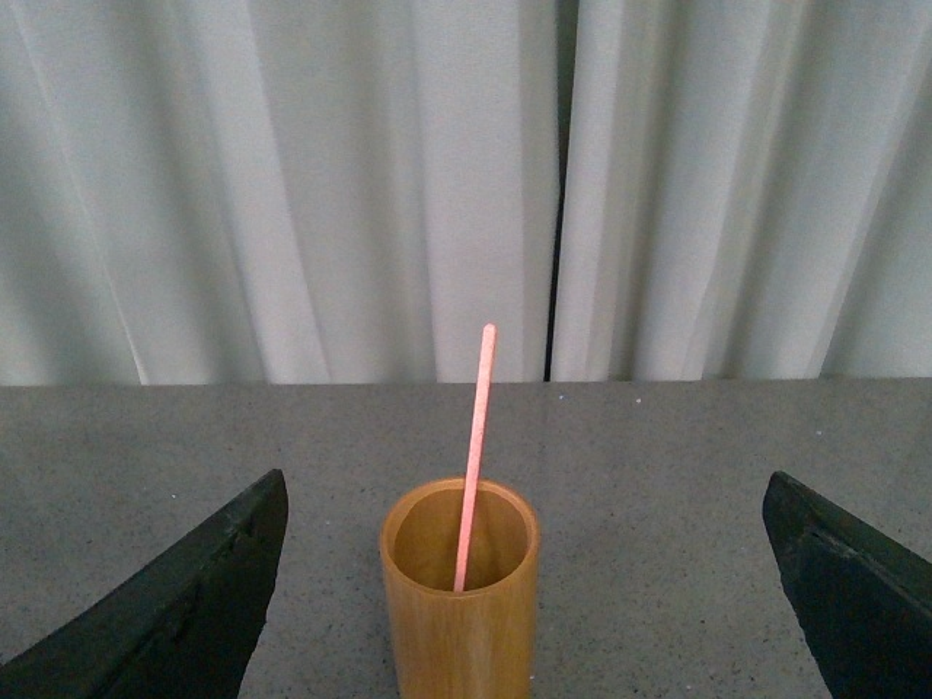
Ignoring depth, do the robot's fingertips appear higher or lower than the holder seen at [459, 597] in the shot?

higher

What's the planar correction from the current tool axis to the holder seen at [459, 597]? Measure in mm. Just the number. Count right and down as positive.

-12, 158

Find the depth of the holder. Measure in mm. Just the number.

264

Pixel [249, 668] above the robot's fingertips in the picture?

no

